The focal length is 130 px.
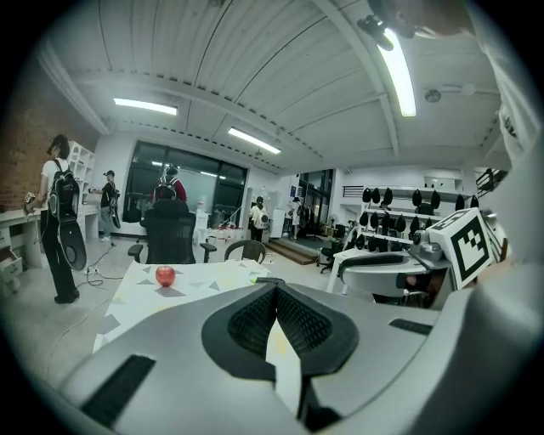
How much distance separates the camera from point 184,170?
3.084m

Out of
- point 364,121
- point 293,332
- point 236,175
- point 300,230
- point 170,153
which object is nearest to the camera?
point 293,332

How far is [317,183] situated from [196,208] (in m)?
4.420

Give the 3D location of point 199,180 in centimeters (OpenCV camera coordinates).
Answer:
(-219.9, -114.6, 337.0)

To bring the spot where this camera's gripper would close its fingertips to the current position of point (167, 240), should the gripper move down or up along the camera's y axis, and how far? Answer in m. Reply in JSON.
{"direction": "down", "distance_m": 0.145}

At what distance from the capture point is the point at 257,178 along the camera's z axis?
4139 millimetres

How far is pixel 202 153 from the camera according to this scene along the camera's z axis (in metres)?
3.233

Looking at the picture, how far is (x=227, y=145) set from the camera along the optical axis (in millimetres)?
3295

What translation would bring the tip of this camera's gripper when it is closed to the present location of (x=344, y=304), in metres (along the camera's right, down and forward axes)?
(0.032, -0.005, -0.050)

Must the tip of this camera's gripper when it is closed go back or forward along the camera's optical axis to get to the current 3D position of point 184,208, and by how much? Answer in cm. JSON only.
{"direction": "forward", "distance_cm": 100.5}

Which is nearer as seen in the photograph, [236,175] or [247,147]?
[247,147]

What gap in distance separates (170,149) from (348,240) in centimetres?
510.9

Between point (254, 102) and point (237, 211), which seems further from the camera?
point (237, 211)

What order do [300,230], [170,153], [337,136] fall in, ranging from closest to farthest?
[337,136], [170,153], [300,230]

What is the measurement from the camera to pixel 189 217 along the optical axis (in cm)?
115.9

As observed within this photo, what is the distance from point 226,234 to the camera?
3.506 m

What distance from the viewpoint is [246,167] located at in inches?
160.39

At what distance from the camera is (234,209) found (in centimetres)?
411.8

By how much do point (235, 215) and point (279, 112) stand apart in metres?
3.164

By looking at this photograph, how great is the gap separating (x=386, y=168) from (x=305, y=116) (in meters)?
3.945

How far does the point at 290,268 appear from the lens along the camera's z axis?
104.33 inches

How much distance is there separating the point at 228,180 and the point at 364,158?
3.844m

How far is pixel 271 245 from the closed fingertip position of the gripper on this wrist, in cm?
391.9

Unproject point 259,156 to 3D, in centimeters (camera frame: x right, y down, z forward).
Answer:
(-47.1, -200.0, 383.0)

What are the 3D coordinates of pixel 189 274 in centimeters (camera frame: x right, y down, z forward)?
(-39.2, 25.4, 50.1)

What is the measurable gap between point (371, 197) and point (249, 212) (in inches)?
119.61

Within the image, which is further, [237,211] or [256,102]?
[237,211]
